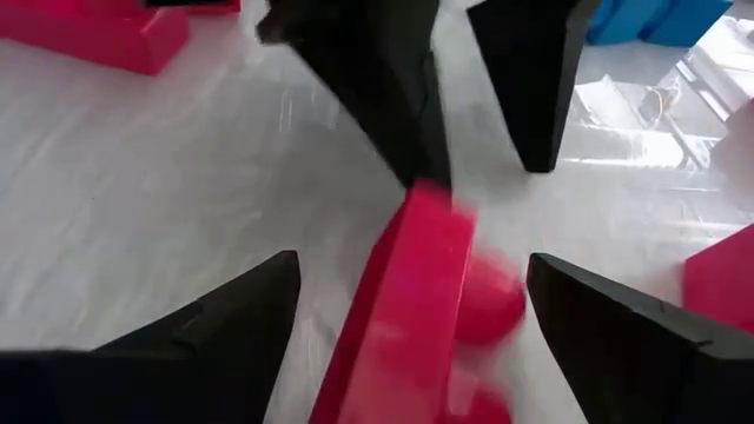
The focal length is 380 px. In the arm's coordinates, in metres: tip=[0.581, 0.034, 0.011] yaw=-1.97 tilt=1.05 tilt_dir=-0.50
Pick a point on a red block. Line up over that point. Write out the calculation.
Red block: pixel (405, 318)
Spot straight below the gripper: (414, 277)
Gap right in the picture ≈ -0.009 m
Gap up in the picture ≈ -0.022 m
Picture right, in the arm's axes = (cos(yaw), sin(yaw)) = (cos(-1.97), sin(-1.97)) = (-0.389, -0.921)
Picture up, in the arm's axes = (-sin(yaw), cos(yaw)) = (0.921, -0.389)
Move = gap right × picture right + gap up × picture up = -0.009 × (-0.389, -0.921) + (-0.022) × (0.921, -0.389) = (-0.017, 0.017) m
New position = tip + move = (0.581, 0.034) + (-0.017, 0.017) = (0.564, 0.051) m
Distance to move = √((-0.017)² + 0.017²) = 0.024 m
Lined up before moving (within 0.02 m)? 0.024 ≥ 0.02, so no
